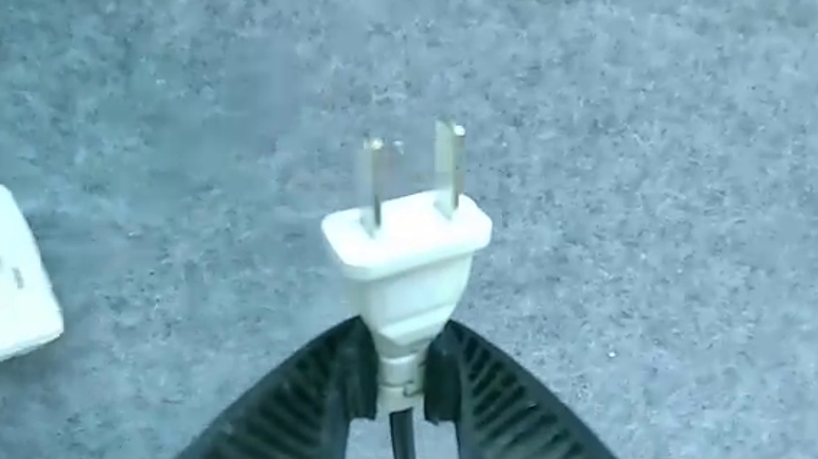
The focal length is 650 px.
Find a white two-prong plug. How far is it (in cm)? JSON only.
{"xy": [406, 250], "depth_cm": 10.2}
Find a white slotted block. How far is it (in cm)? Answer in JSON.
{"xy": [3, 280], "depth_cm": 18.4}
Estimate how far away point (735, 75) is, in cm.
22.9
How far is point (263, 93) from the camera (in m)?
0.207
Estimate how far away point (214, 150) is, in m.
0.206
